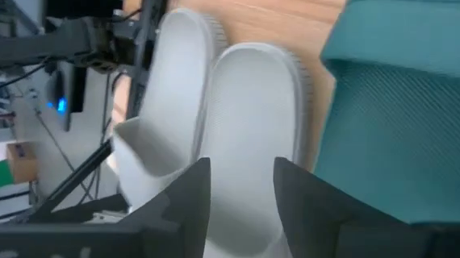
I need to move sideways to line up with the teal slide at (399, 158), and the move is eight centimetres right.
